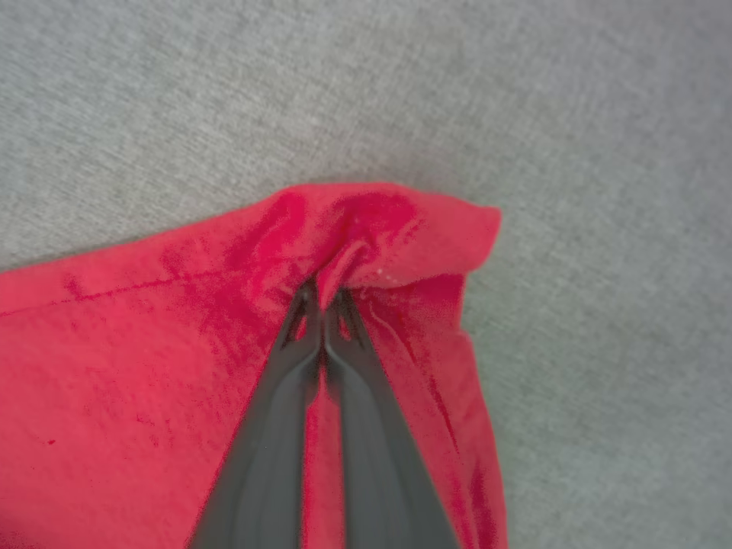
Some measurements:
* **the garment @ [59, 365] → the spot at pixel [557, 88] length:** 6.3 inches
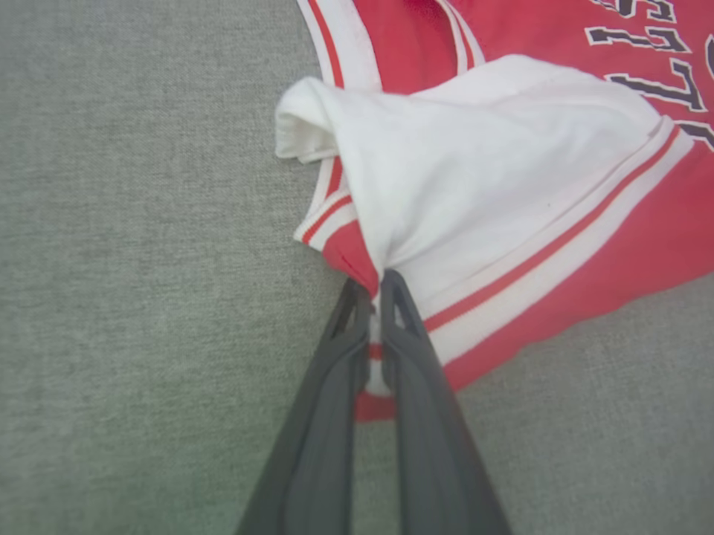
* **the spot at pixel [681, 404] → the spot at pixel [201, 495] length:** 6.8 inches
